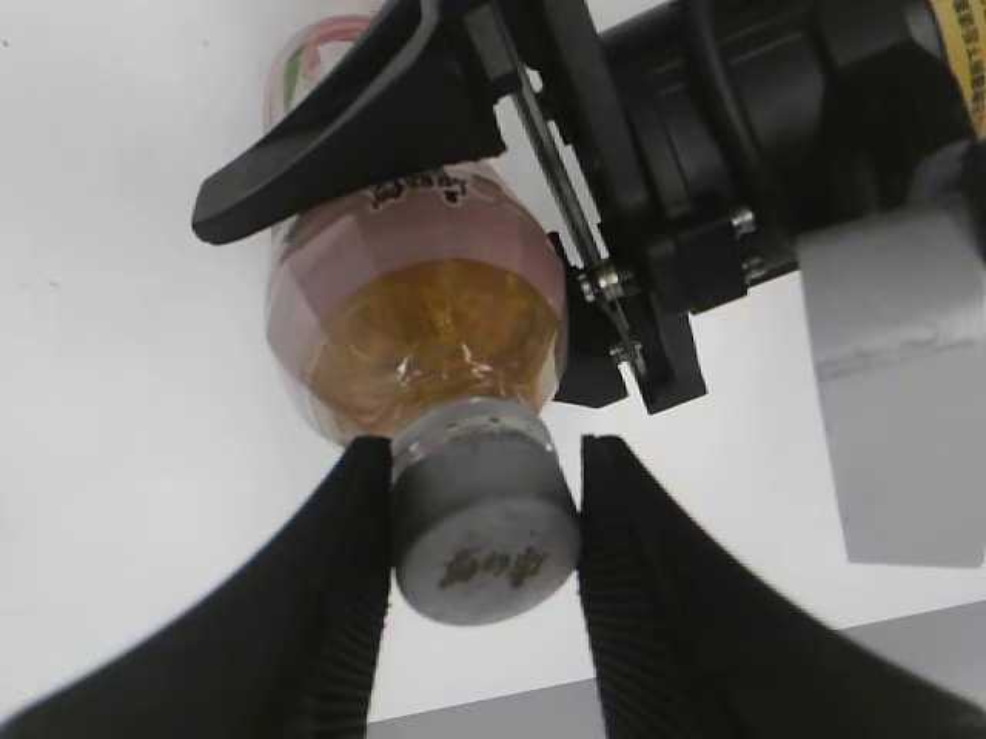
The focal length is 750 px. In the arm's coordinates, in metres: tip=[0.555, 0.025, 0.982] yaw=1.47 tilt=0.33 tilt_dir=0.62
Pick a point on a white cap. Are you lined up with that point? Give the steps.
White cap: at (481, 536)
Going straight down, the gripper lands at: (489, 500)
Error right in the image ≈ -0.004 m
Error up in the image ≈ 0.006 m (as if seen from straight overhead; perspective puts the point's pixel below the landing spot)
Image right, in the arm's axes = (cos(yaw), sin(yaw)) = (cos(1.47), sin(1.47)) = (0.101, 0.995)
Image up, in the arm's axes = (-sin(yaw), cos(yaw)) = (-0.995, 0.101)
Move = error right × image right + error up × image up = -0.004 × (0.101, 0.995) + 0.006 × (-0.995, 0.101) = (-0.006, -0.003) m
New position = tip + move = (0.555, 0.025) + (-0.006, -0.003) = (0.549, 0.022) m
Distance to move = √((-0.006)² + (-0.003)²) = 0.007 m
Lined up (within 0.02 m)? 0.007 < 0.02, so yes
